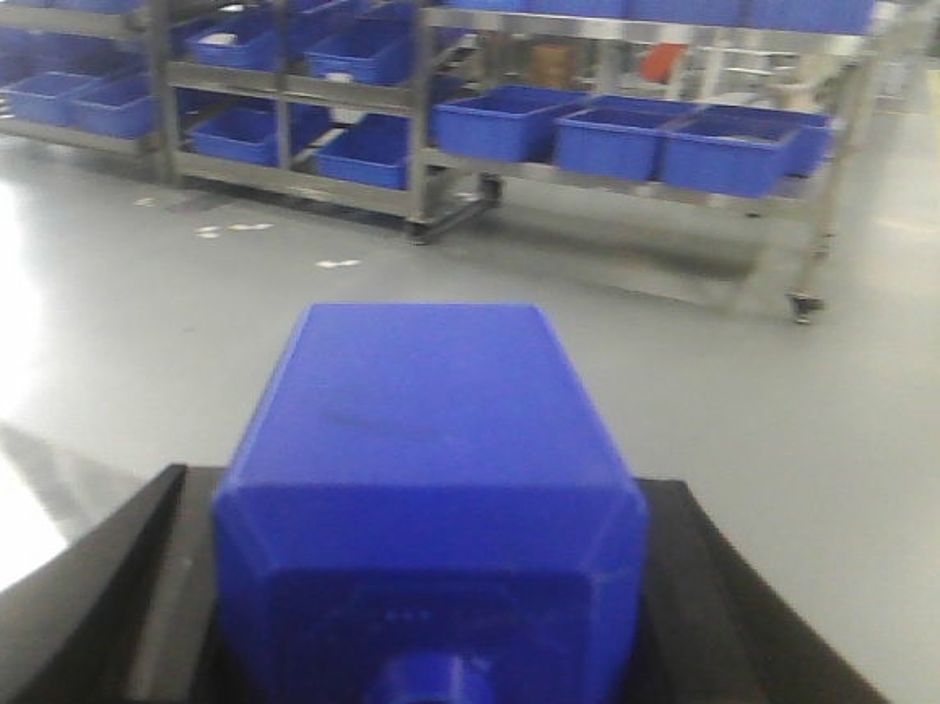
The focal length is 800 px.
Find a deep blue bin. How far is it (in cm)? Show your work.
Position in the image: (431, 516)
Endpoints: (215, 542), (643, 542)
Apparent span = 643 − 215 = 428 px
True span ≈ 4.5 cm
Distance from the camera = focal length × true span / apparent span = 800 × 4.5 / 428 = 8.4 cm
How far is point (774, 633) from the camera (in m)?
0.084
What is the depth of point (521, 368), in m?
0.113
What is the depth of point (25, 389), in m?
2.322
